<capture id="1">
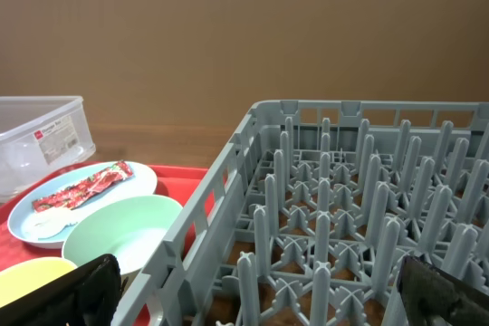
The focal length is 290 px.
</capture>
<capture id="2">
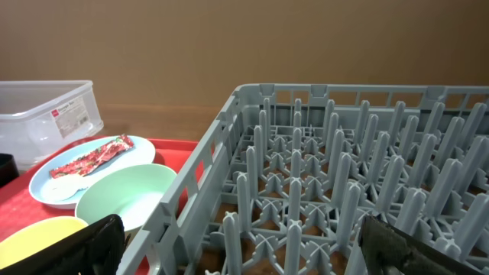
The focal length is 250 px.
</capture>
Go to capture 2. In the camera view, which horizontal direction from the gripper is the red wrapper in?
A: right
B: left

B

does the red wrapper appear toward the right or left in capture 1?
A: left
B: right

A

